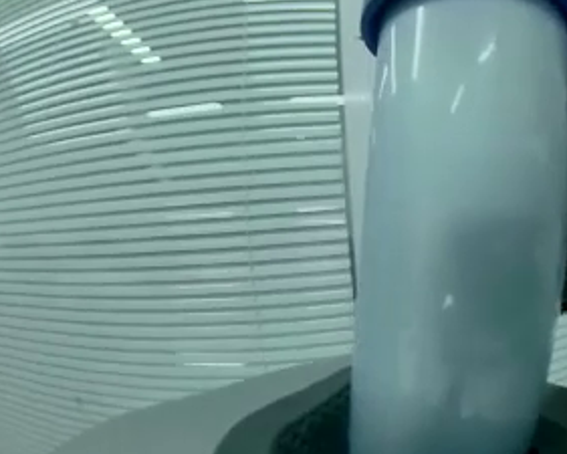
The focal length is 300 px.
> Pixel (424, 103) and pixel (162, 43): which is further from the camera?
Pixel (162, 43)
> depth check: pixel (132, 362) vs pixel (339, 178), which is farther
Pixel (132, 362)
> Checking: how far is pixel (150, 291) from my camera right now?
Approximately 56.8 cm
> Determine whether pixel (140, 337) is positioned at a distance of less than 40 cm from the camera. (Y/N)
N
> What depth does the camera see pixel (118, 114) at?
Approximately 56.7 cm
